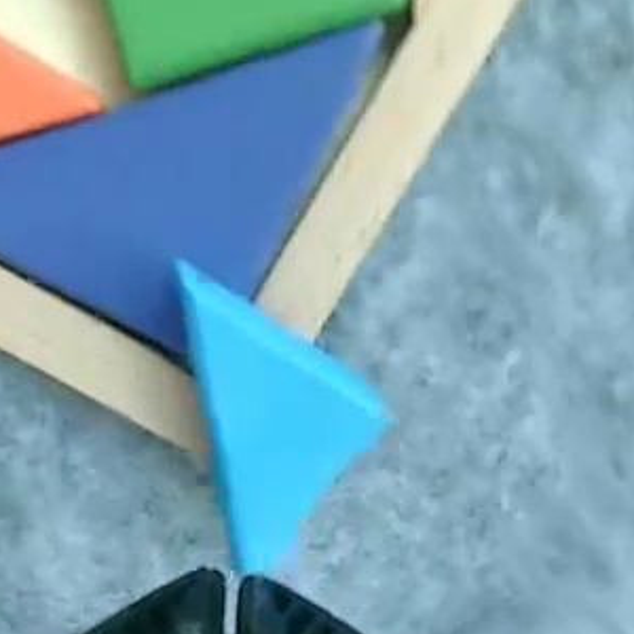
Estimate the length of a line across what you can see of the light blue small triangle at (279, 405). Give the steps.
Physical size ≈ 2.2 cm
Endpoints: (205, 420), (369, 389)
Apparent size = √((369 - 205)² + (420 - 389)²) = 167 px
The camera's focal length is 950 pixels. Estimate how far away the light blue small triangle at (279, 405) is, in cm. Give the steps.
Distance = focal length × physical size / apparent size = 950 × 2.2 / 167 = 12.5 cm
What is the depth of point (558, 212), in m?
0.129
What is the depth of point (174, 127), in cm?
11.8
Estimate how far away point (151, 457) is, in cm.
14.0
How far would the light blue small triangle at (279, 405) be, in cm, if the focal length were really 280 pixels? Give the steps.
Distance = focal length × physical size / apparent size = 280 × 2.2 / 167 = 3.7 cm
